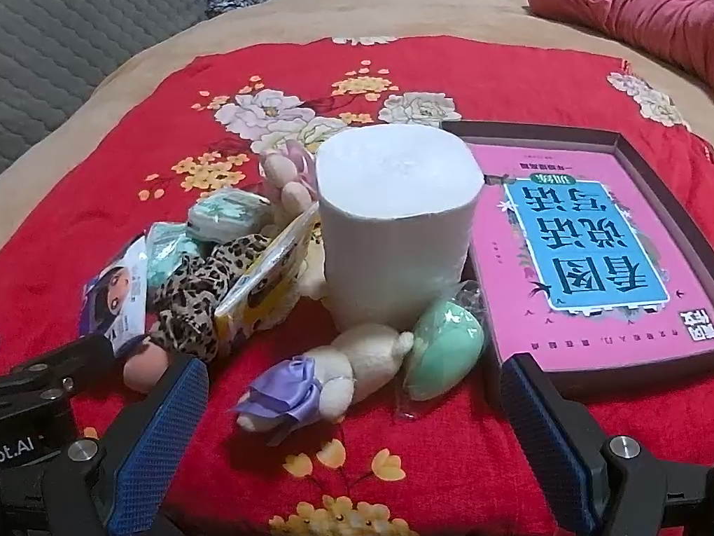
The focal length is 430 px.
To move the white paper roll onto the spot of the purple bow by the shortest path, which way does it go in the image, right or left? Left
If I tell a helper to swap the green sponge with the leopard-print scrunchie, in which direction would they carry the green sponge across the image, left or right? Left
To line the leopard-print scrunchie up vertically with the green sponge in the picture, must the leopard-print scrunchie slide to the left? No
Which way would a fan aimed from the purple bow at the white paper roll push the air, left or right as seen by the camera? Right
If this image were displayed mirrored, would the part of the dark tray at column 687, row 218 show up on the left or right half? Left
